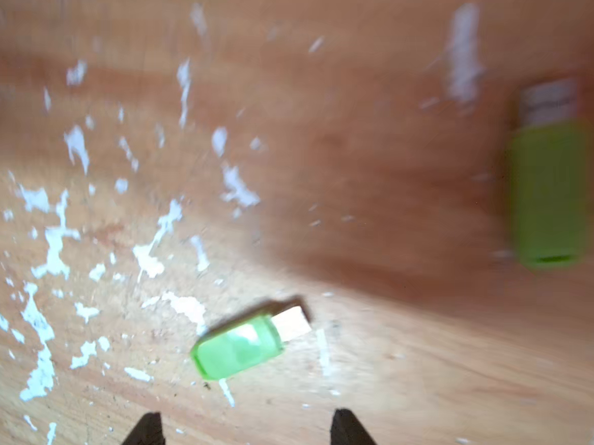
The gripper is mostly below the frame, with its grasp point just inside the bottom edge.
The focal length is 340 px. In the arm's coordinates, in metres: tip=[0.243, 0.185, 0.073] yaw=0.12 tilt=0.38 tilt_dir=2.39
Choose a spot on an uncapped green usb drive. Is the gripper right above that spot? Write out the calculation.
Uncapped green usb drive: at (239, 347)
Going straight down, the gripper lands at: (285, 334)
Gap right in the image ≈ -0.019 m
Gap up in the image ≈ -0.007 m
Image right, in the arm's axes = (cos(yaw), sin(yaw)) = (cos(0.12), sin(0.12)) = (0.993, 0.120)
Image up, in the arm's axes = (-sin(yaw), cos(yaw)) = (-0.120, 0.993)
Move = gap right · image right + gap up · image up = -0.019 · (0.993, 0.120) + (-0.007) · (-0.120, 0.993) = (-0.018, -0.009) m
Goal = tip + move = (0.243, 0.185) + (-0.018, -0.009) = (0.225, 0.176) m
Length of the move = √((-0.018)² + (-0.009)²) = 0.02012 m
Lined up (within 0.02 m)? 0.02012 ≥ 0.02, so no
